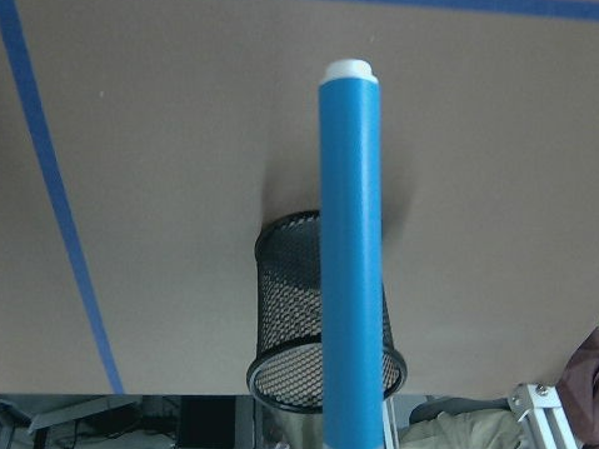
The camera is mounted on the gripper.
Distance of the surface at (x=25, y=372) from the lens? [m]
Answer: roughly 0.509 meters
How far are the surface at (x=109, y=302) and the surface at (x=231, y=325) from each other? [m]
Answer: roughly 0.098 meters
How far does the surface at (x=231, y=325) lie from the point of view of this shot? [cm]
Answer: roughly 47.1 centimeters
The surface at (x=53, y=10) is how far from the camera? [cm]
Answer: roughly 26.3 centimeters
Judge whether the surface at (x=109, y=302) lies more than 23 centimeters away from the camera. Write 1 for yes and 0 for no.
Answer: 1
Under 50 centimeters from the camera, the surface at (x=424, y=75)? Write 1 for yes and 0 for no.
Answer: 1
